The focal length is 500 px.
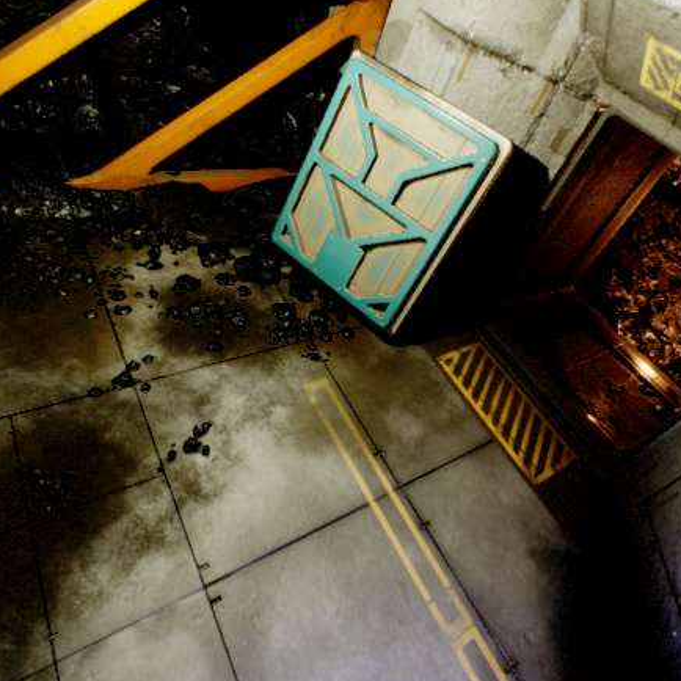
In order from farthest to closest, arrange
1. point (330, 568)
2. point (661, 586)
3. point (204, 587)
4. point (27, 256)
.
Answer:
1. point (27, 256)
2. point (661, 586)
3. point (330, 568)
4. point (204, 587)

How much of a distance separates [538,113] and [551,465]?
294 centimetres

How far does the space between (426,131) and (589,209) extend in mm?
2081

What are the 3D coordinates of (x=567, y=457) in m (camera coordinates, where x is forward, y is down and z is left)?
(4.44, 1.00, -2.00)

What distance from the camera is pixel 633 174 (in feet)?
15.7

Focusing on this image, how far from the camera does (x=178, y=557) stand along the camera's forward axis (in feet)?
10.4

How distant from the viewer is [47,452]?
11.0 ft

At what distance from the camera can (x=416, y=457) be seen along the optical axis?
161 inches

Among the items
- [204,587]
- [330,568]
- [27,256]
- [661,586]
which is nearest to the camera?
[204,587]

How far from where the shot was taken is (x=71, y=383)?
3678mm

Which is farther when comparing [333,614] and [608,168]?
[608,168]

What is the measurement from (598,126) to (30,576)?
4.80 m

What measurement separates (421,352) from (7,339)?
339 centimetres

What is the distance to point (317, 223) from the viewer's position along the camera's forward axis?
4726 millimetres

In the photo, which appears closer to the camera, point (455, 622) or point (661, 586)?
point (455, 622)

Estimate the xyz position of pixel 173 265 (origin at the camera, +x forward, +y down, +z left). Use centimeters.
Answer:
(469, -72, 154)

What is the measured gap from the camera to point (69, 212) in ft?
15.2

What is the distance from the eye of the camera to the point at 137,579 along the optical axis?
304cm

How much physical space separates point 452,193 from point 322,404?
6.62 ft

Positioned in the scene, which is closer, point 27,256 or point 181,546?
point 181,546

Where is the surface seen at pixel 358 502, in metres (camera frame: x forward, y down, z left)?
(3.70, 1.13, -0.14)

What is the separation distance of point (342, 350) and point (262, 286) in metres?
1.00

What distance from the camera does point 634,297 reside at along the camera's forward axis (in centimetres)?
634
